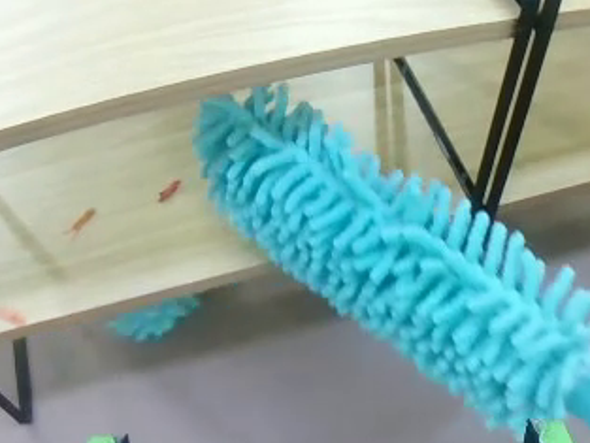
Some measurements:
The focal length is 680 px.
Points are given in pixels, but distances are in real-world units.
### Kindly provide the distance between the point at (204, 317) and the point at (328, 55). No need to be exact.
14 in

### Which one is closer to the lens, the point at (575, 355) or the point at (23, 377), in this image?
the point at (575, 355)

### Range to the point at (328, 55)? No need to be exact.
13 in

